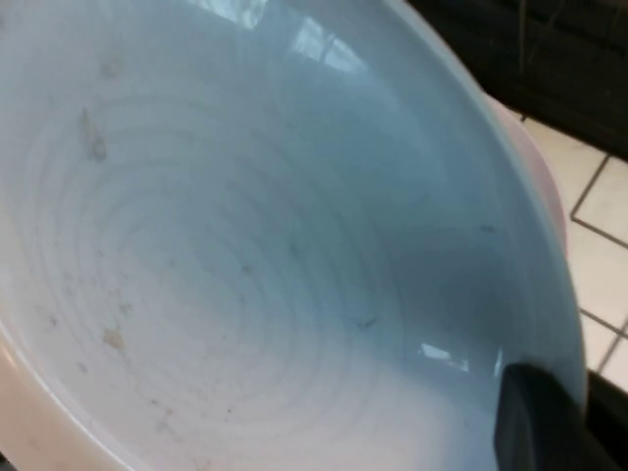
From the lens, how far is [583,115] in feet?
1.114

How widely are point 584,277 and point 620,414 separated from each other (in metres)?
0.269

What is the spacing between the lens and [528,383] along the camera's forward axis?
10.3 cm

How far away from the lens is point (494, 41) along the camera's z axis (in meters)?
0.366

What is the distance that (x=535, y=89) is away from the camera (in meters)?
0.356

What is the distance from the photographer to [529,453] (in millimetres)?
91

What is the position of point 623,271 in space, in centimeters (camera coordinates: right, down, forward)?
(17.6, 1.6, 33.3)

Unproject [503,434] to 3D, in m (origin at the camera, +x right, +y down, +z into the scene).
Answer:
(0.037, 0.036, 0.112)

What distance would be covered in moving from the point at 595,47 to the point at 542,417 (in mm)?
319

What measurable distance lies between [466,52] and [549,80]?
0.053m

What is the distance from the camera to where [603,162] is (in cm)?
34.7

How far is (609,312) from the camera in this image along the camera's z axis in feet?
1.085

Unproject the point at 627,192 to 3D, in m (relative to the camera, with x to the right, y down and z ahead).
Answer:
(0.183, -0.028, 0.340)

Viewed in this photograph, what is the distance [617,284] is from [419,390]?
242 millimetres

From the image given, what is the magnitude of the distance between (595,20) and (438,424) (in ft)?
0.997

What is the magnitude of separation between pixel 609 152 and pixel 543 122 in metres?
0.041

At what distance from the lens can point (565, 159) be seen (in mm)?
353

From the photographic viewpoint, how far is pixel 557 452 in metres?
0.083
